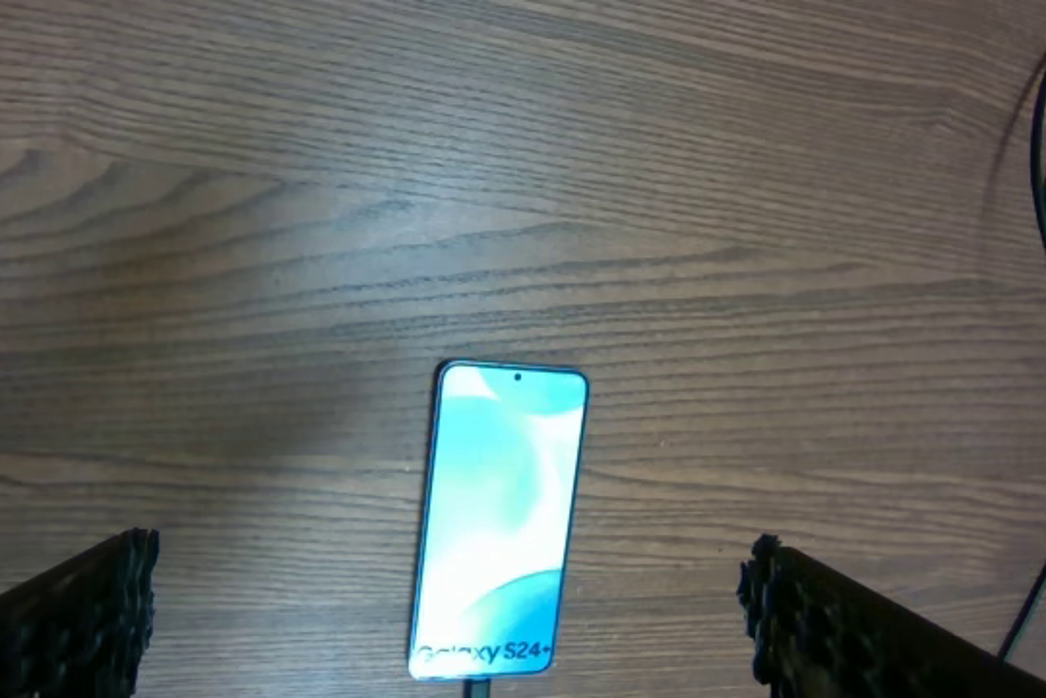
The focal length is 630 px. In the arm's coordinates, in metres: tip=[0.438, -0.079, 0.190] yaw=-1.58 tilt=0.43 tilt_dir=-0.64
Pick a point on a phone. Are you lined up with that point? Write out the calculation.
Phone: at (508, 408)
Spot straight below the gripper: (338, 378)
Offset right in the image ≈ 0.078 m
Offset up in the image ≈ -0.015 m
Image right, in the arm's axes = (cos(yaw), sin(yaw)) = (cos(-1.58), sin(-1.58)) = (-0.009, -1.000)
Image up, in the arm's axes = (-sin(yaw), cos(yaw)) = (1.000, -0.009)
Move = offset right · image right + offset up · image up = 0.078 · (-0.009, -1.000) + (-0.015) · (1.000, -0.009) = (-0.016, -0.078) m
Goal = tip + move = (0.438, -0.079) + (-0.016, -0.078) = (0.422, -0.157) m
Distance to move = √((-0.016)² + (-0.078)²) = 0.080 m
Lined up (within 0.02 m)? 0.080 ≥ 0.02, so no
